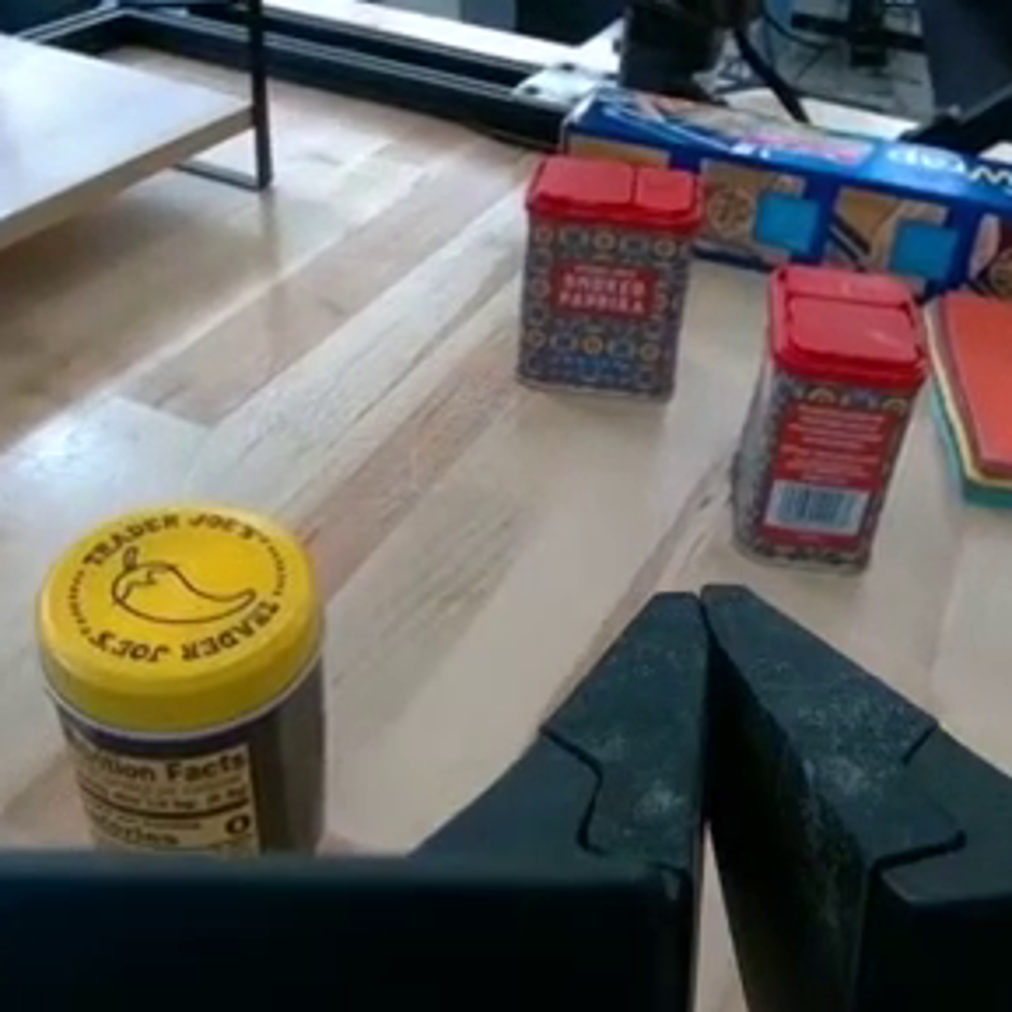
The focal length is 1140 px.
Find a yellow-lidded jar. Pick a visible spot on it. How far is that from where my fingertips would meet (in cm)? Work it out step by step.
Where the fingertips would meet: at (687, 645), depth: about 11.0 cm
Yellow-lidded jar: at (180, 618), depth: about 19.8 cm
Forward = object depth - fingertip depth = 19.8 - 11.0 = 8.8 cm
Right of the fingertips: about -8.1 cm
Down from the fingertips: about 1.1 cm
Distance = sqrt(forward^2 + right^2 + down^2) = sqrt(8.8^2 + (-8.1)^2 + 1.1^2) = 12.0 cm
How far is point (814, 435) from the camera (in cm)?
35.8
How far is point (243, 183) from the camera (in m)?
0.59
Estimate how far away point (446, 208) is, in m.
0.59
